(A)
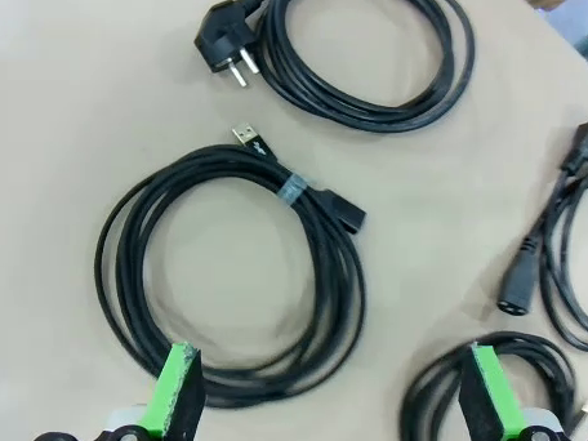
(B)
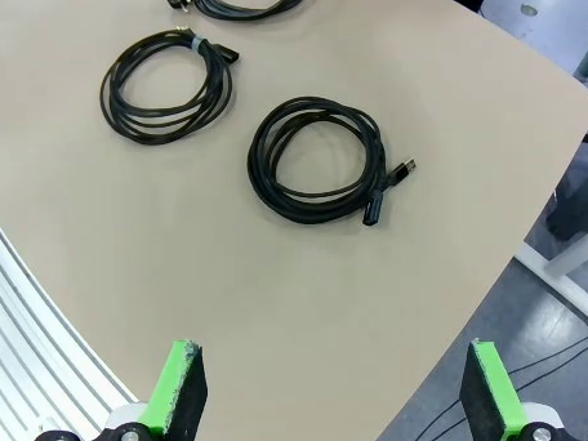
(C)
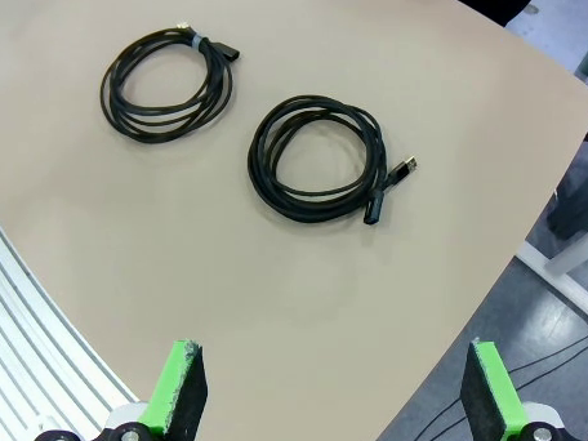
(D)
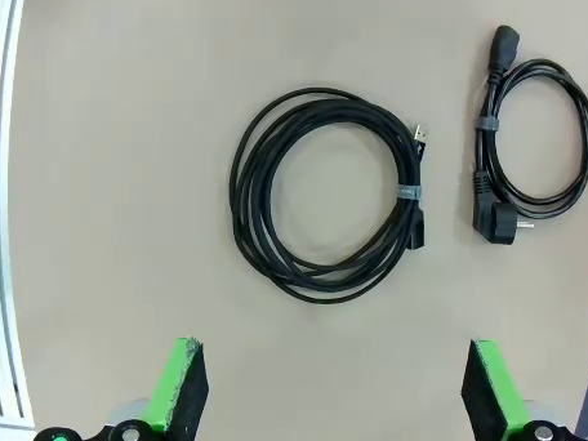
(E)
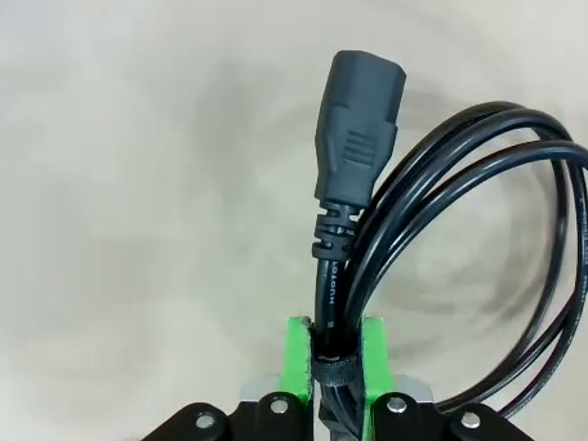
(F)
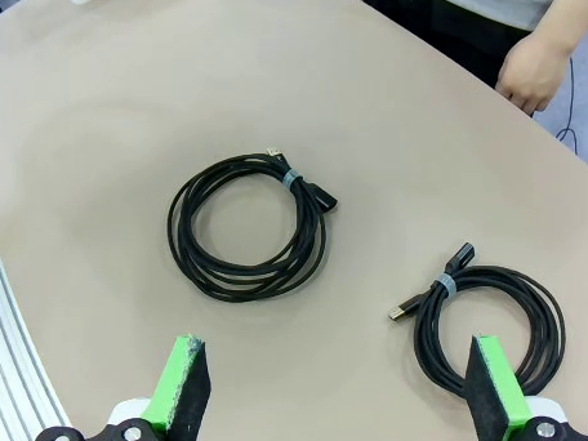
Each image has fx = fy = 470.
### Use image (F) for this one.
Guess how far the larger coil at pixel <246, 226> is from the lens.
45.9 cm.

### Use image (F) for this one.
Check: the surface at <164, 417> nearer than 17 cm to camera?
yes

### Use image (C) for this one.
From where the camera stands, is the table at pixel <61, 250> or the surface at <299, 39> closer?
The table at pixel <61, 250>.

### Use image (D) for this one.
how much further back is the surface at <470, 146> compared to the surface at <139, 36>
Around 6.4 cm deeper.

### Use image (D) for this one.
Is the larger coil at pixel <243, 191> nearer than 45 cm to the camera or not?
yes

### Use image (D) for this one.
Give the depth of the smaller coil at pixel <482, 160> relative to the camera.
Approximately 37.3 cm.

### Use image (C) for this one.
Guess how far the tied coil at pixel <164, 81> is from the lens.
It's about 51.5 cm away.

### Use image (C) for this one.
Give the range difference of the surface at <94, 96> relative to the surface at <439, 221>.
Roughly 8.7 cm farther from the camera.

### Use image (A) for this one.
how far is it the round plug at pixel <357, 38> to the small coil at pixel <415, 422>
It comes to 26.6 cm.

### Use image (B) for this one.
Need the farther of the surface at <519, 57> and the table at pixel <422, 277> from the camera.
My answer is the surface at <519, 57>.

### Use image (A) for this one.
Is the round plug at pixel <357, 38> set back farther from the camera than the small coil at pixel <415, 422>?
yes

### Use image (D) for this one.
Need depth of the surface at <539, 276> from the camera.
About 41.5 cm from the camera.

